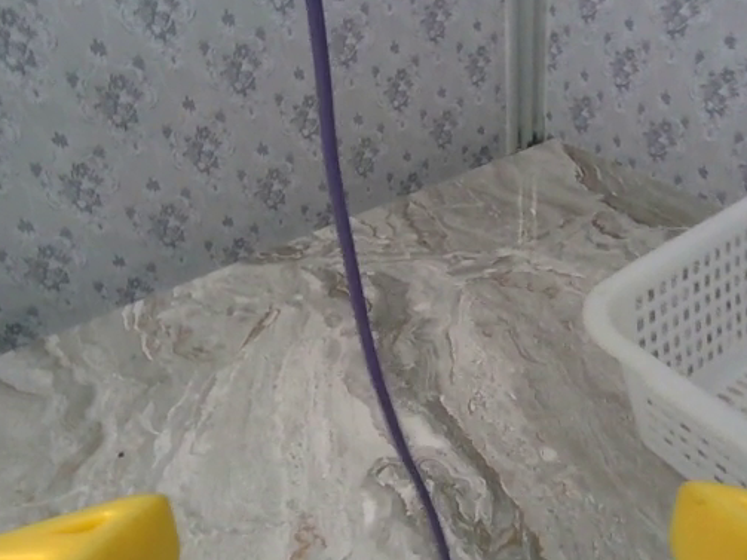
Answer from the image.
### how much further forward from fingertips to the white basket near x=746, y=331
27.7 centimeters

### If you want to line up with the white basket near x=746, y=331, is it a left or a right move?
right

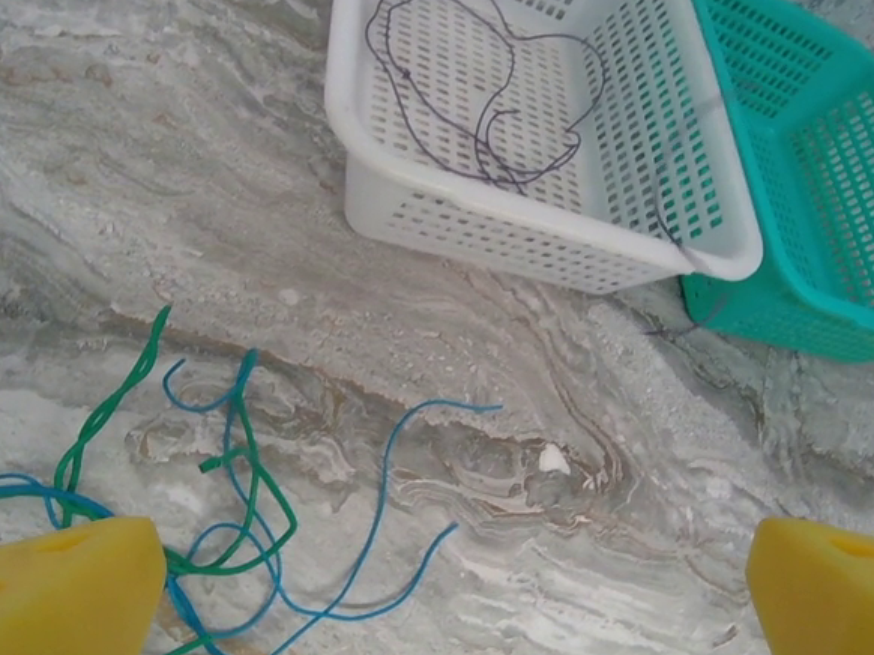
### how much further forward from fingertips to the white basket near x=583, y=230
20.9 centimeters

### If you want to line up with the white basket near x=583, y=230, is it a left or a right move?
right

